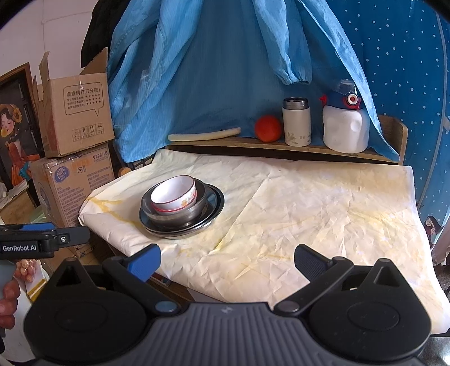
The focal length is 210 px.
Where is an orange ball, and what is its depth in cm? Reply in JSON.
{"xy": [267, 127], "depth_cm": 47.9}
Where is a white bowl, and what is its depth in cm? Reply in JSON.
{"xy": [179, 187], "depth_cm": 38.5}
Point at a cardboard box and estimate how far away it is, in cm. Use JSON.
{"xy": [72, 105], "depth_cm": 36.0}
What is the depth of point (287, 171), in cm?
48.8
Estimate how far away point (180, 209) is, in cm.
34.5
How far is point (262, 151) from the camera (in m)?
0.555
